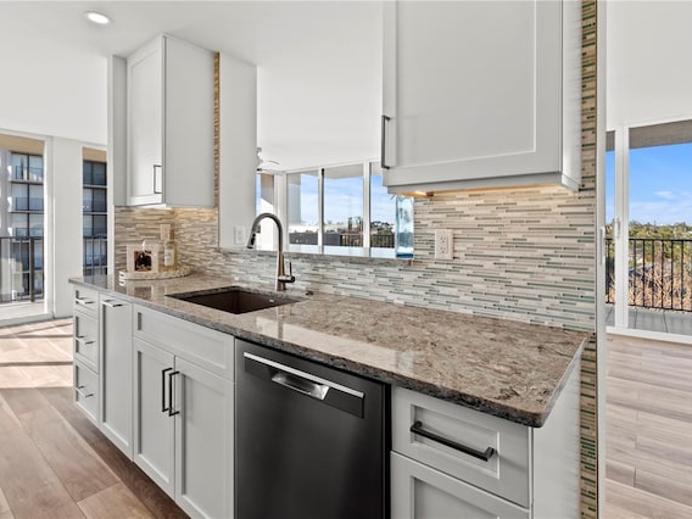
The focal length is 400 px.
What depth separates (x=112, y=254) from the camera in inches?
114

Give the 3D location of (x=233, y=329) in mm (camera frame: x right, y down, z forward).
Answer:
(-376, 235, 1362)

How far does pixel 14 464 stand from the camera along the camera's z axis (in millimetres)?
2158

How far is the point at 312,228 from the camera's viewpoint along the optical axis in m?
7.86

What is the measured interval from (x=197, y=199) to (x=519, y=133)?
2159 millimetres

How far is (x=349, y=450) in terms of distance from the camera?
3.37 ft

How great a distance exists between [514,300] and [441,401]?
681 millimetres

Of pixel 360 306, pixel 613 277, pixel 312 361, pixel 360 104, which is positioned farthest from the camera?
pixel 613 277

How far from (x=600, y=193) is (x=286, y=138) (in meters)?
4.75

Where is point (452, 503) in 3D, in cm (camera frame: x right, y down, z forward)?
(23, 53, 87)

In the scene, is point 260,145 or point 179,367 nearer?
point 179,367

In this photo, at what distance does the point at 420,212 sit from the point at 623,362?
3.19m

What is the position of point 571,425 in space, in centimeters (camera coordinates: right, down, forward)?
(67, 49, 117)

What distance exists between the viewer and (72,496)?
1902mm

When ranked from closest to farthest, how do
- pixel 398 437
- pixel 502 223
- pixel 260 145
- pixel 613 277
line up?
pixel 398 437 → pixel 502 223 → pixel 613 277 → pixel 260 145

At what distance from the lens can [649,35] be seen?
2.65m

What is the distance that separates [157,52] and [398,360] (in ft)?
8.38

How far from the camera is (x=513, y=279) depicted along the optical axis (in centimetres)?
141

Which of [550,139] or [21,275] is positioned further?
[21,275]

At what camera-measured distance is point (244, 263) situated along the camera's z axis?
8.28ft

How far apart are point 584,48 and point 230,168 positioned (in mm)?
2209

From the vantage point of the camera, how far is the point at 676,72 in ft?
10.5

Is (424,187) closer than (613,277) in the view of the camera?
Yes
